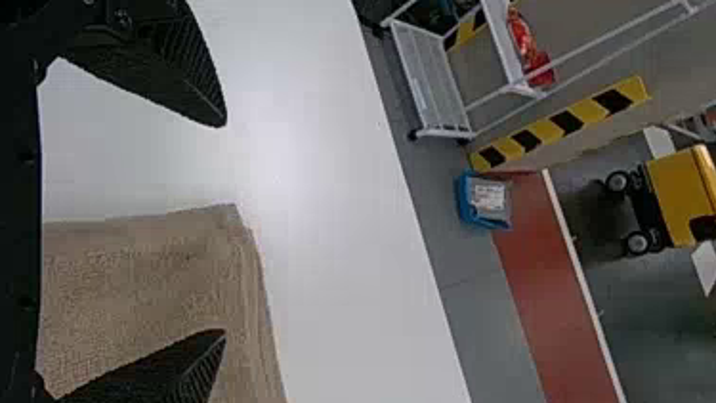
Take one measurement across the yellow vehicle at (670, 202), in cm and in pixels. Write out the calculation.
True span ~ 71.8 cm
Opposite edges: (656, 158), (685, 245)
Span in pixels = sqrt((685 - 656)**2 + (245 - 158)**2) = 92 px
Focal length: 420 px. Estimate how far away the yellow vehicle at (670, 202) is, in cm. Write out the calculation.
Distance = focal length * true span / span in pixels = 420 * 71.8 / 92 = 327.8 cm
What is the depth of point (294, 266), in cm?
29.6
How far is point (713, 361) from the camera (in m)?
4.428
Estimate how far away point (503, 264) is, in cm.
205.4
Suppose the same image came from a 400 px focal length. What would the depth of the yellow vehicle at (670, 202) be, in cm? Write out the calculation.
Distance = focal length * true span / span in pixels = 400 * 71.8 / 92 = 312.2 cm
